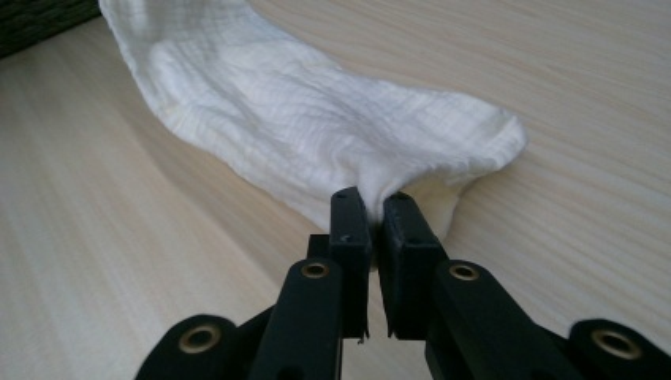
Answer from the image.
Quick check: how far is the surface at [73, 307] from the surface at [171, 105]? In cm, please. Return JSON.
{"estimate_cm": 11.4}

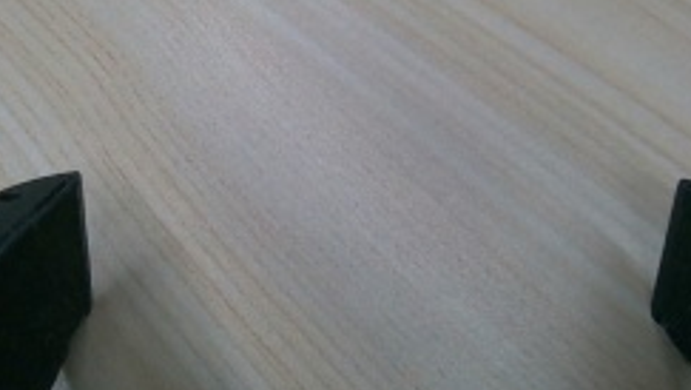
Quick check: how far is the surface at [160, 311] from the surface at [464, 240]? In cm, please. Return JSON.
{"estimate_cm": 5.1}

